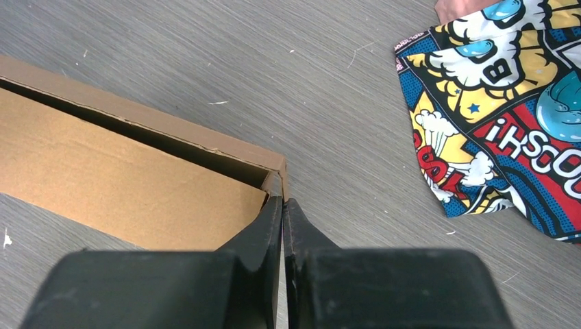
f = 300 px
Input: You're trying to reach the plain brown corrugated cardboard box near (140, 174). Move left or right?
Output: left
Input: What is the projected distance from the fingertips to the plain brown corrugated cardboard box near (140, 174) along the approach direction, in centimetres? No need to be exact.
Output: 3
